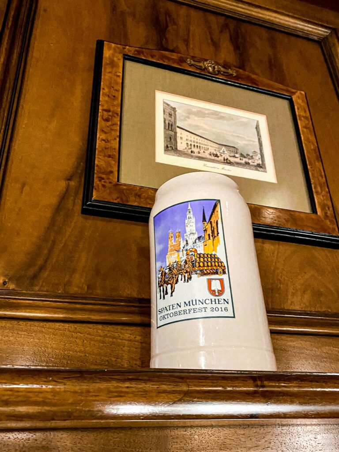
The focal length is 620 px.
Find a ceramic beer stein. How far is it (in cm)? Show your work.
Position in the image: (206, 279)
Edges: (191, 173), (218, 368)
Apparent size = √((218 − 191)² + (368 − 173)²) = 197 px
True size ≈ 18.9 cm
Distance = focal length × true size / apparent size = 620 × 18.9 / 197 = 59.5 cm
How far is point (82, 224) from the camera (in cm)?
76.4
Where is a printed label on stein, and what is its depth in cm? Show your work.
Position in the image: (191, 263)
Edges: (190, 201), (193, 318)
Apparent size = √((193 − 190)² + (318 − 201)²) = 117 px
True size ≈ 11.4 cm
Distance = focal length × true size / apparent size = 620 × 11.4 / 117 = 60.4 cm
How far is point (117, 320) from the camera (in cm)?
69.1
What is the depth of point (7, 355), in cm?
63.5
